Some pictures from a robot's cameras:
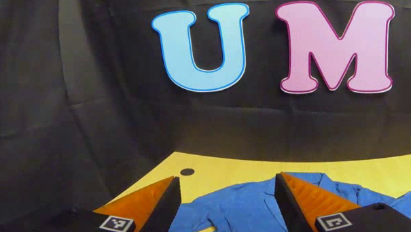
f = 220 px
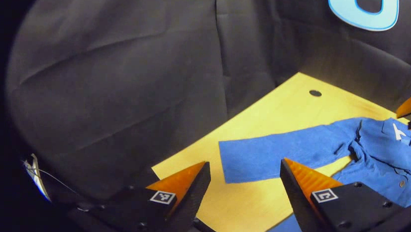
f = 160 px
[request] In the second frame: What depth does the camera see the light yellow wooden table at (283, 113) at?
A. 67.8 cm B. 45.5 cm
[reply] B
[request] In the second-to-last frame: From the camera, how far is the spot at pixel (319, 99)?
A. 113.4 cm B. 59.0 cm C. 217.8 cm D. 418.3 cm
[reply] B
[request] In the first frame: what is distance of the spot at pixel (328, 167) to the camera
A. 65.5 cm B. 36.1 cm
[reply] A
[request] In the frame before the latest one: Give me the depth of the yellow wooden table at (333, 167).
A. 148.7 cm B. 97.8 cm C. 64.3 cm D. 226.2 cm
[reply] C
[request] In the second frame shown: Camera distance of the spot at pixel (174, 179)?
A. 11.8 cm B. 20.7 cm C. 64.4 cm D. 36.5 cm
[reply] A
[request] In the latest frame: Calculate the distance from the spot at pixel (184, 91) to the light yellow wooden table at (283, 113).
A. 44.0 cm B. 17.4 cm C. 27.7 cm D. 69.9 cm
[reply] A
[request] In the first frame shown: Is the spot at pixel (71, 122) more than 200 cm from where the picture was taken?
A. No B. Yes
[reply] A
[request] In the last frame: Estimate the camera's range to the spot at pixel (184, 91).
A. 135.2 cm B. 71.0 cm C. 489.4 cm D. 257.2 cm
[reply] B
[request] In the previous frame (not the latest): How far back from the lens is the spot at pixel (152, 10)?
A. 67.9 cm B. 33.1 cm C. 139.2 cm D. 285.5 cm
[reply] A
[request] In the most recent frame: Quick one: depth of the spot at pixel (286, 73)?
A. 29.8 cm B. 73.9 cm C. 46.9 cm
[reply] B
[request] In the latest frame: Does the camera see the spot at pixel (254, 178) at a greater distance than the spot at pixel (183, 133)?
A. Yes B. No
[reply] B
